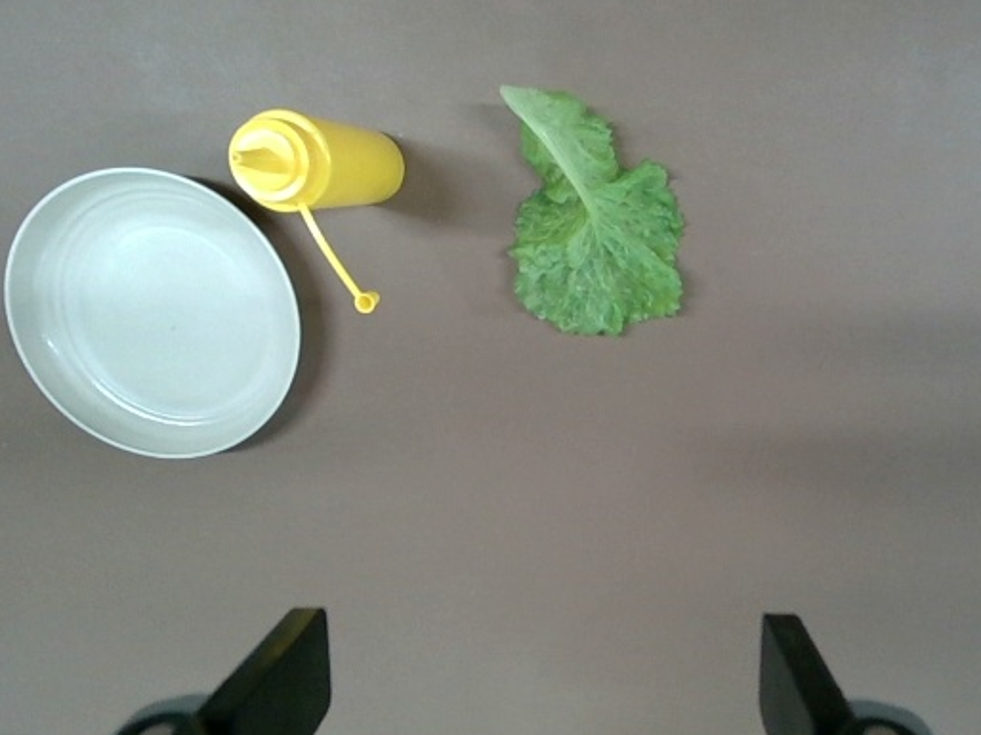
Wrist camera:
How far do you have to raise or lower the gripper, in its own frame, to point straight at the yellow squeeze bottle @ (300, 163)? 0.131 meters up
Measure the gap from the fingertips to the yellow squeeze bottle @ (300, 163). around 0.268 meters
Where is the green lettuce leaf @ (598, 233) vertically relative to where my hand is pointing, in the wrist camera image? 0.105 meters up
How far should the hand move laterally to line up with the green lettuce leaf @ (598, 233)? 0.013 meters to the right
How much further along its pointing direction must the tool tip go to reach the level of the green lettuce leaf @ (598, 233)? around 0.321 meters
